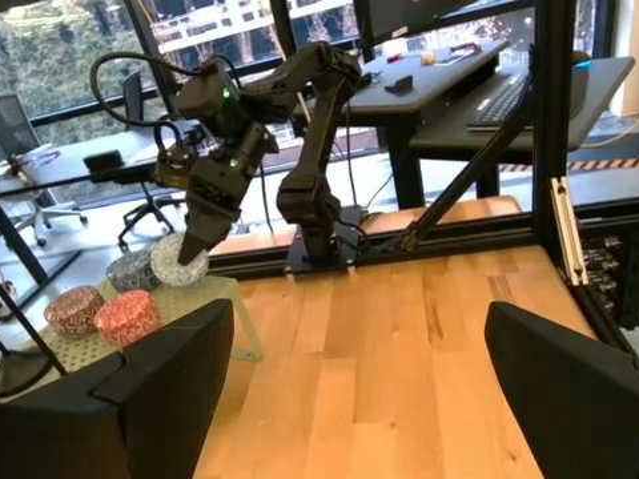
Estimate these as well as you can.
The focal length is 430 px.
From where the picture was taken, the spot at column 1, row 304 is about 2795 millimetres away.
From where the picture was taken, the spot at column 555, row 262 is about 640 millimetres away.
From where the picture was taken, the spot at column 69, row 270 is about 3080 millimetres away.
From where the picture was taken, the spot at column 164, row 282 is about 515 millimetres away.
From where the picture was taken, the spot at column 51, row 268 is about 3178 millimetres away.
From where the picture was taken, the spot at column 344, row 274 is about 737 millimetres away.
